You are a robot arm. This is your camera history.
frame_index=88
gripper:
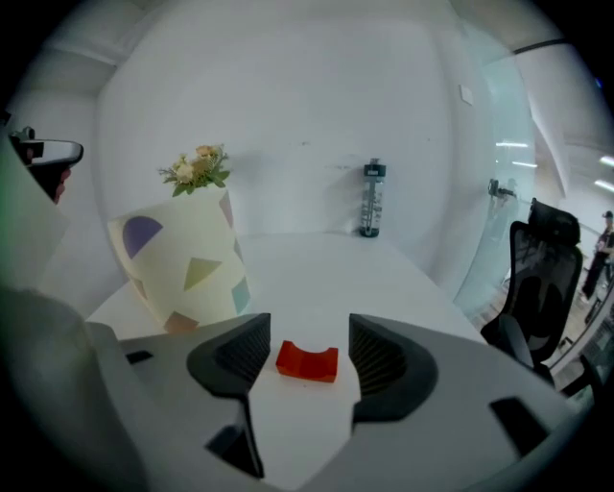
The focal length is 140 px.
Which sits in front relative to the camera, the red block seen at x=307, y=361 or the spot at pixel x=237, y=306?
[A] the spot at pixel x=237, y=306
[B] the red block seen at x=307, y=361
B
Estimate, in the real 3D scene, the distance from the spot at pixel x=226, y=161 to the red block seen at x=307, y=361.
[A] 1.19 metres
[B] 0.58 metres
B
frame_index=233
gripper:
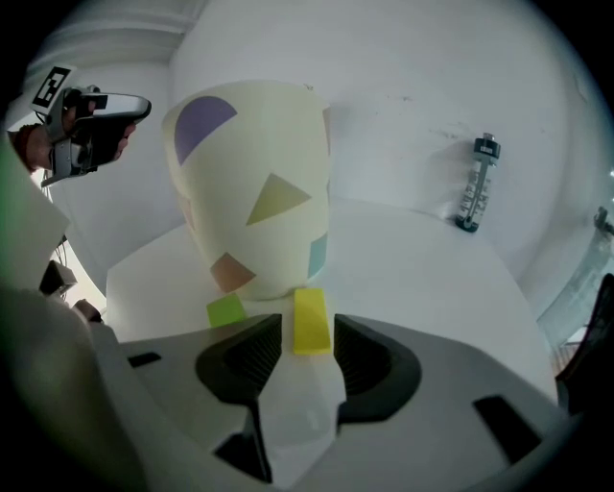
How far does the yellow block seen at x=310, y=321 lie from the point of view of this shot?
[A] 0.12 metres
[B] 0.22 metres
A
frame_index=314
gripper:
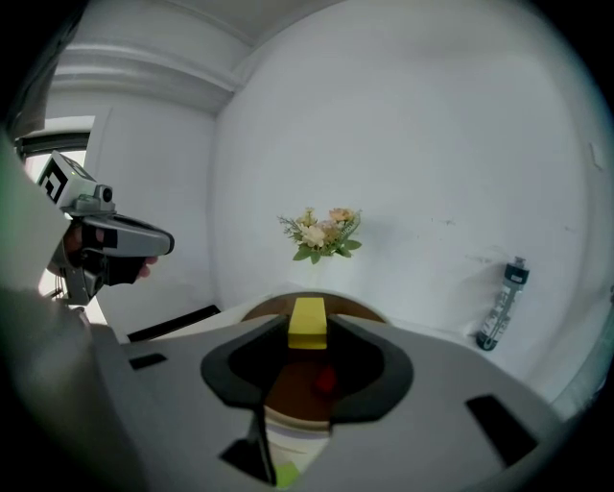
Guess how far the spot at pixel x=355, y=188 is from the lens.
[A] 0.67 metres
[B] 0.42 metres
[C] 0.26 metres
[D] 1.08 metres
B
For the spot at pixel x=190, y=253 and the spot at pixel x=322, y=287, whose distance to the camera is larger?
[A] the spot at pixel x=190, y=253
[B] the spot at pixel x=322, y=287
A
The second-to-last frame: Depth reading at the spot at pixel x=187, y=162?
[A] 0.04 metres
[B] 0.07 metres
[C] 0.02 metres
B
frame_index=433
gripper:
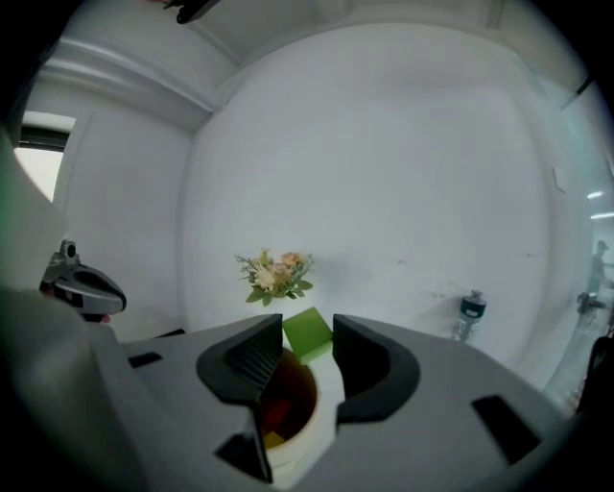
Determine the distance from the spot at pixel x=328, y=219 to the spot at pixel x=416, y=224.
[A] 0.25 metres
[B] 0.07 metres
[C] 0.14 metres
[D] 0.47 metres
A
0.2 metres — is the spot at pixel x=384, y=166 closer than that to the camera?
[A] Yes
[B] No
B
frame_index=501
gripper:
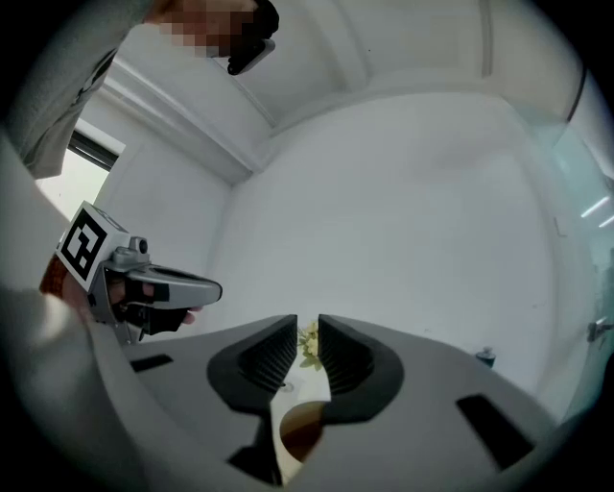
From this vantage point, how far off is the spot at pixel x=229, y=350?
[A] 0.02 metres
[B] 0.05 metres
B
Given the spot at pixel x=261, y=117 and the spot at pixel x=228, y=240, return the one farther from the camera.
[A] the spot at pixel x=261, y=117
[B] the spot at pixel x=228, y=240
A
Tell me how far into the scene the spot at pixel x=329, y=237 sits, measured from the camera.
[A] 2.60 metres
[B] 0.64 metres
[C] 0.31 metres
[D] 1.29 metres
B
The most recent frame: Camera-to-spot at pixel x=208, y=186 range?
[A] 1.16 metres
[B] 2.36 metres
A
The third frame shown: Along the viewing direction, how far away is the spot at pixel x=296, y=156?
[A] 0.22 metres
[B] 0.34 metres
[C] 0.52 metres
C
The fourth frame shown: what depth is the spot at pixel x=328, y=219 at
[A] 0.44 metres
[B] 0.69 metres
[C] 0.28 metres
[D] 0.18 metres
A
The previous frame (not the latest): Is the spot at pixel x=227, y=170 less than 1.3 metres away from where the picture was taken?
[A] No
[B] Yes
B
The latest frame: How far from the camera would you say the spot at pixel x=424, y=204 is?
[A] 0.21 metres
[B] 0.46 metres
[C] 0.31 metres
B
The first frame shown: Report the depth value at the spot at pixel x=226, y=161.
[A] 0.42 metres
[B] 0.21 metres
A
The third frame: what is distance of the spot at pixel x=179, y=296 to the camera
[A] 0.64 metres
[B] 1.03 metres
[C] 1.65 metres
B
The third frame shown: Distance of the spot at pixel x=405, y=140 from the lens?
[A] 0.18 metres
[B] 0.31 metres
B
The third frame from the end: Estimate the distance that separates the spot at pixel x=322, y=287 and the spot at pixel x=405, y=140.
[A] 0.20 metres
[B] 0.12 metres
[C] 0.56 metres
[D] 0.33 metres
C
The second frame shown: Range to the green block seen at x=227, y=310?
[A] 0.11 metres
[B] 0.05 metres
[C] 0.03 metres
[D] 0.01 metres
A
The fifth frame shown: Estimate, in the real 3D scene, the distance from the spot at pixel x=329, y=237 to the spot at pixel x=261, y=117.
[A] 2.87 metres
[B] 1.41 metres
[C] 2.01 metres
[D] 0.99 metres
C
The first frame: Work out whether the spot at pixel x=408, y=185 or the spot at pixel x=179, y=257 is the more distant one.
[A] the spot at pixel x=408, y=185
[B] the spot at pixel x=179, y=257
A
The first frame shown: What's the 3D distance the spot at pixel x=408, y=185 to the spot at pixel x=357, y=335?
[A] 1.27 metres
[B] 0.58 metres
B
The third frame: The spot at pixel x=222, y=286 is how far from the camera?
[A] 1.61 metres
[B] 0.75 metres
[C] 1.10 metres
C
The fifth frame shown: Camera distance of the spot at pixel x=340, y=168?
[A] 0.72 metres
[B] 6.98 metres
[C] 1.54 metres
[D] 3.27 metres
A
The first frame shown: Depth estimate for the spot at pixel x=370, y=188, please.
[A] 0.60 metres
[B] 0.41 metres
B
